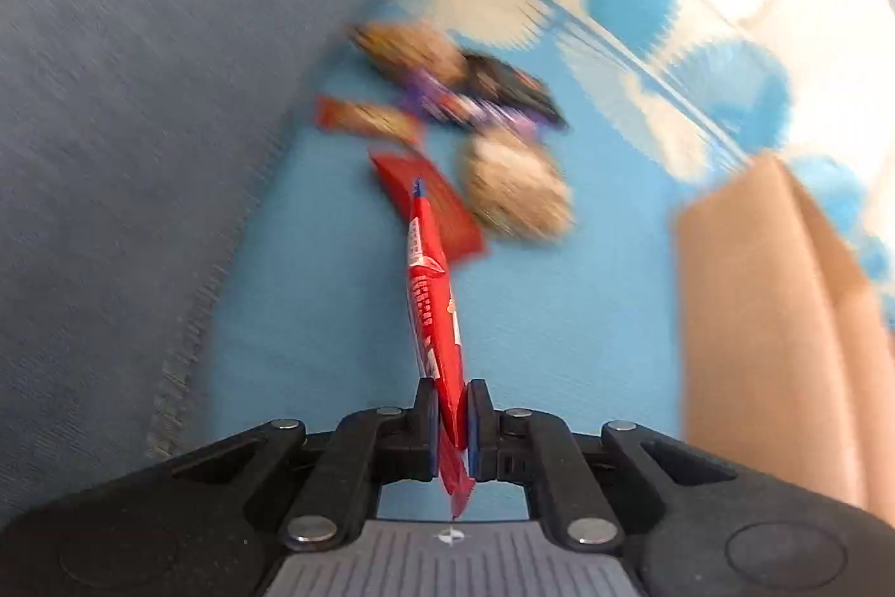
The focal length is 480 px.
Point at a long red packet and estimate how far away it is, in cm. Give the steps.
Position in the image: (431, 302)
Edge pixels: (417, 352), (460, 345)
Size in pixels = √((460 - 417)² + (352 - 345)²) = 44 px
Physical size ≈ 1.5 cm
Depth = focal length × physical size / size in pixels = 480 × 1.5 / 44 = 16.4 cm
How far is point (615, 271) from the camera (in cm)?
36.1
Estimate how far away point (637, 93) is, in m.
0.548
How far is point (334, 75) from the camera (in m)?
0.314
